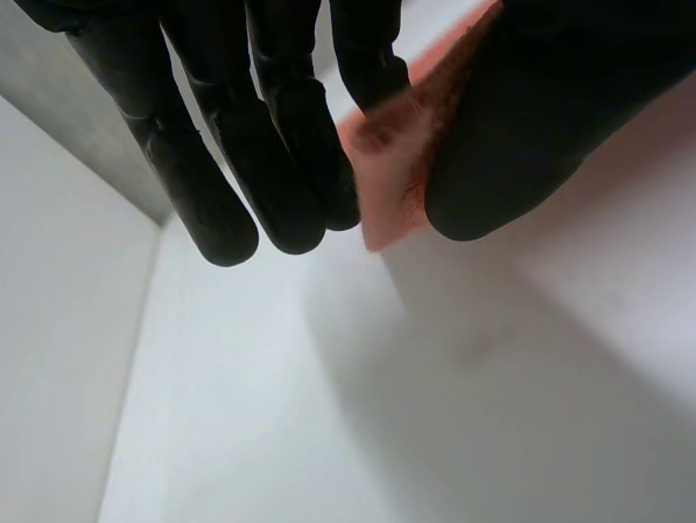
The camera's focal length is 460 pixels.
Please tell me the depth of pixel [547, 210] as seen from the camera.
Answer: 21.0 cm
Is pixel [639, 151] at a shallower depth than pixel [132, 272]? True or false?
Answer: true
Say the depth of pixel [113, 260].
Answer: 52.3 cm
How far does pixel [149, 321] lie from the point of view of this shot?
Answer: 46.1 cm
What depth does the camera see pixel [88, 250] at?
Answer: 49.6 cm
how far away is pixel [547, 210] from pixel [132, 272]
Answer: 47.7 cm
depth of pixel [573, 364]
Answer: 15.9 cm
